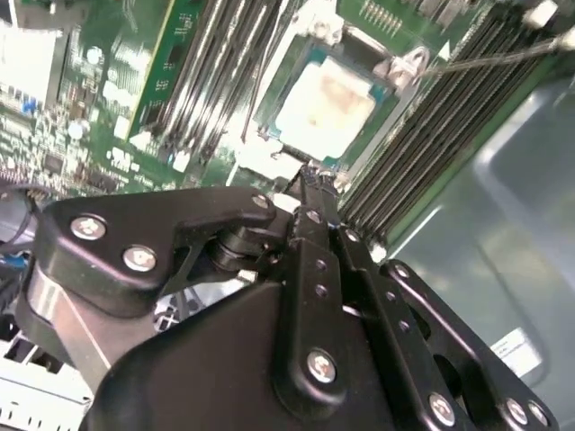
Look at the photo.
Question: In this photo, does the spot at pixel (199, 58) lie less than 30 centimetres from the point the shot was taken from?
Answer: Yes.

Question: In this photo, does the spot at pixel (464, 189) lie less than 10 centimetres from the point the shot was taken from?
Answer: No.

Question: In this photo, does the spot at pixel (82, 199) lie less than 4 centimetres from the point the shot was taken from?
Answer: No.

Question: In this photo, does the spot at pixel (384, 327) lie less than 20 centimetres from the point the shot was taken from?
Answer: Yes.

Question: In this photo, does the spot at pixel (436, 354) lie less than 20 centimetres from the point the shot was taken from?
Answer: Yes.

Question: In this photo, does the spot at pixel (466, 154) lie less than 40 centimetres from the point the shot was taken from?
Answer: Yes.

